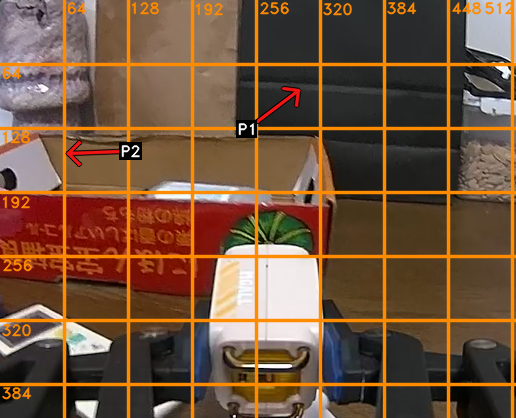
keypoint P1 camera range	0.513 m.
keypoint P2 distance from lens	0.526 m.
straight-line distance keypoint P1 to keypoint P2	0.270 m.
